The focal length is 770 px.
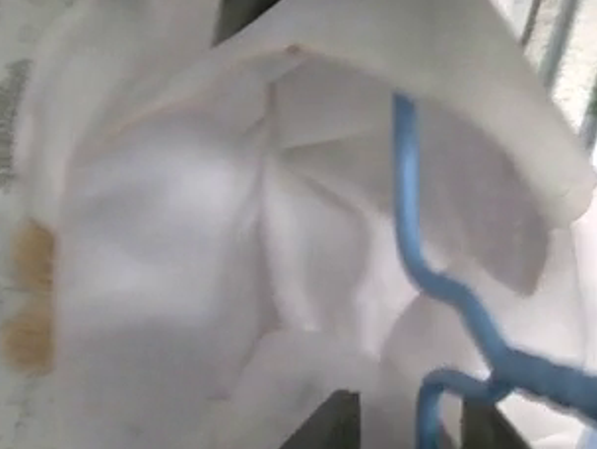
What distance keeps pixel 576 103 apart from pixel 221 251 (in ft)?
0.882

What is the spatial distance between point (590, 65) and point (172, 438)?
29.6 centimetres

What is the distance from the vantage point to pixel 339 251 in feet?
0.510

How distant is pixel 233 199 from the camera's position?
6.43 inches

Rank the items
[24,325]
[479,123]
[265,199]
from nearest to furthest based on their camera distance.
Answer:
1. [479,123]
2. [265,199]
3. [24,325]

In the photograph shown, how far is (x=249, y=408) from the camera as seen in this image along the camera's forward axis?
16.4 centimetres

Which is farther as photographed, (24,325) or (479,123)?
(24,325)

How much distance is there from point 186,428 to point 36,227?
0.228 metres

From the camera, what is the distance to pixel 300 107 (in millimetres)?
150

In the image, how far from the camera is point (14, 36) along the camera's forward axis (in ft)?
1.244

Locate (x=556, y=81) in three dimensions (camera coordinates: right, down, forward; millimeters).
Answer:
(129, -72, 375)

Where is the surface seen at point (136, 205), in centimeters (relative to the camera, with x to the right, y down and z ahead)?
(-3.2, -0.3, 16.1)

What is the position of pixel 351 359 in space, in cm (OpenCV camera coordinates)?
(1.1, 2.7, 15.4)

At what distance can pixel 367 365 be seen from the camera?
5.98 inches

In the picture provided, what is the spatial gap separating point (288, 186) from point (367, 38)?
0.055 metres

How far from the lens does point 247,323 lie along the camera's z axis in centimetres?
16.8

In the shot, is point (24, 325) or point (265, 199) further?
point (24, 325)

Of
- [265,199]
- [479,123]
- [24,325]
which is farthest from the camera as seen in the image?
[24,325]

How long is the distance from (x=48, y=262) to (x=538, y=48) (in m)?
0.256

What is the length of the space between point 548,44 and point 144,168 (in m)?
0.279

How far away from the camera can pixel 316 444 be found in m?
0.120

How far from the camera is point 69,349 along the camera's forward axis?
0.169 meters
